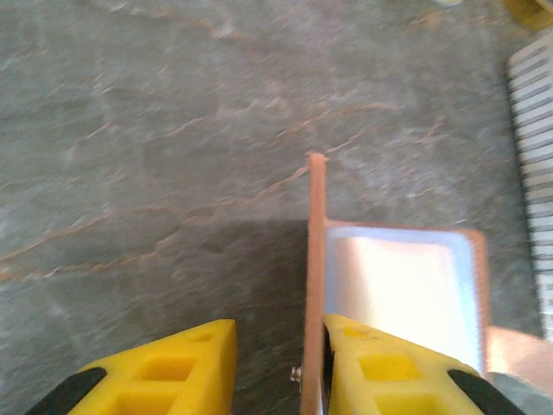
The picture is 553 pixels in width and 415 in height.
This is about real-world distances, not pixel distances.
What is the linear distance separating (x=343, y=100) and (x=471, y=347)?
127 mm

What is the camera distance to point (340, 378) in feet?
0.203

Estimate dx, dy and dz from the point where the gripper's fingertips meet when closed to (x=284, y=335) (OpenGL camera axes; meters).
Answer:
(0.004, -0.017, -0.044)

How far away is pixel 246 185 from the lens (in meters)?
0.140

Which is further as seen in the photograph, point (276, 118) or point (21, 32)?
point (276, 118)

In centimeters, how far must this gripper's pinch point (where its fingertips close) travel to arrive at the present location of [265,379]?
4.8

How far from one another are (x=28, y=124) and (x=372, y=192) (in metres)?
0.146

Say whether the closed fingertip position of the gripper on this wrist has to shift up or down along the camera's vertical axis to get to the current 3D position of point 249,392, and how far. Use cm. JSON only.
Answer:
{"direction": "down", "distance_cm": 3.4}

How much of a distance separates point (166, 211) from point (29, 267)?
0.044 metres

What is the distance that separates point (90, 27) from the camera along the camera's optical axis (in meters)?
0.121

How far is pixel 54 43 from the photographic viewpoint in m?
0.115

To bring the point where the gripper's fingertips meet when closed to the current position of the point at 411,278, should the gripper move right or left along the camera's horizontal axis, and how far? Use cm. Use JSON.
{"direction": "right", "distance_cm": 5.5}

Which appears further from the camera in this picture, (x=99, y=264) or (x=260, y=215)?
(x=260, y=215)

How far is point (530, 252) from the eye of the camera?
0.773 ft

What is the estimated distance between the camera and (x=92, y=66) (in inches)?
4.70

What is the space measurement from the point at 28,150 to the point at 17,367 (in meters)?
0.065

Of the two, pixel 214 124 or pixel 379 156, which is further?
pixel 379 156

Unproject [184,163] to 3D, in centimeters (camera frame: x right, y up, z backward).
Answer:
(-3.3, 1.7, -12.9)

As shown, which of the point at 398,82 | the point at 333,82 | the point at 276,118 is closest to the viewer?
the point at 276,118

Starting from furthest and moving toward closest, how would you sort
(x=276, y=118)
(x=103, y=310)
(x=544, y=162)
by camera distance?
(x=544, y=162) → (x=276, y=118) → (x=103, y=310)

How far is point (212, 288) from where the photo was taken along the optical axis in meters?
0.127

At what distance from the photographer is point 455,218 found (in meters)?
0.202

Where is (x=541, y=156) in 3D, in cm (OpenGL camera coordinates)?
(18.6, 3.5, -23.3)

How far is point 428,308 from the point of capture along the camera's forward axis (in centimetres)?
13.6

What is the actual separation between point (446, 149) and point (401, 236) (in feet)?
0.320

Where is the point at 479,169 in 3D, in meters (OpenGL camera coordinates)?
(0.138, 0.025, -0.223)

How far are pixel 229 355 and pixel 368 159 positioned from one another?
12.5cm
